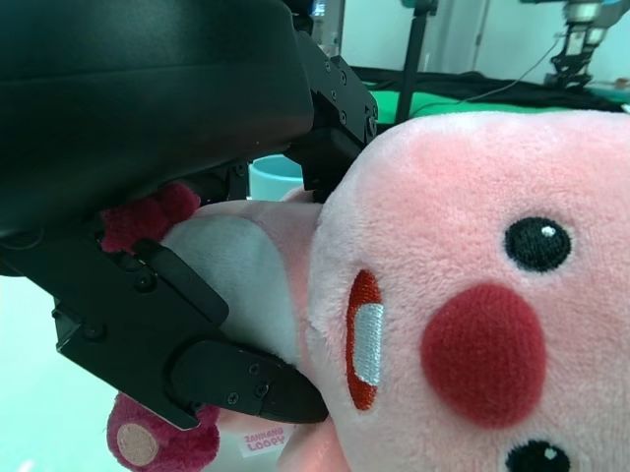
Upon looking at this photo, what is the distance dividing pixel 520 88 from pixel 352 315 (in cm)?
113.6

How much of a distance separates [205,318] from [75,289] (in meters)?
0.025

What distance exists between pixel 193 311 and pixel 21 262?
0.103 feet

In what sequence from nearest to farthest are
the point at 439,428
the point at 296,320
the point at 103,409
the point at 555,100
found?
the point at 439,428 < the point at 296,320 < the point at 103,409 < the point at 555,100

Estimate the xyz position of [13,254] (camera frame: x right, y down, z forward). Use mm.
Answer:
(-52, 3, 65)

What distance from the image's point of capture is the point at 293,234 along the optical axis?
9.2 cm

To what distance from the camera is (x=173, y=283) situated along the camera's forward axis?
8.0 cm

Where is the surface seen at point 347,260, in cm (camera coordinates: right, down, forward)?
(0.5, 0.4, 7.3)

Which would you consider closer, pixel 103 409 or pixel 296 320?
pixel 296 320

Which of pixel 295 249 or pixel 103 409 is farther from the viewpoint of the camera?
pixel 103 409

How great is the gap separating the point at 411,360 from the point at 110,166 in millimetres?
56

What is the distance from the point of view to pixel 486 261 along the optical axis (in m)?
0.061

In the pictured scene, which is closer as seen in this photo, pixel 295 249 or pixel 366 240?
pixel 366 240

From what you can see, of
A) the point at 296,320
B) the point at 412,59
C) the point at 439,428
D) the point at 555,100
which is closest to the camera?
the point at 439,428

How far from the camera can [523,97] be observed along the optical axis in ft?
2.990

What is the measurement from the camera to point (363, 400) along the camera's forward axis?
6.9 centimetres

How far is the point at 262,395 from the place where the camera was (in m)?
0.089

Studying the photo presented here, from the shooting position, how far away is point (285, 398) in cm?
9.3

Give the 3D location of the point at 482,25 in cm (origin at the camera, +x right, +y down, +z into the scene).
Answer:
(70.5, -91.8, 167.7)

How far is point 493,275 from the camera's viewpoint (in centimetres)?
6.1

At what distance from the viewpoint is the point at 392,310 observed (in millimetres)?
66

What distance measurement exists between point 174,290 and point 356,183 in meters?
0.043
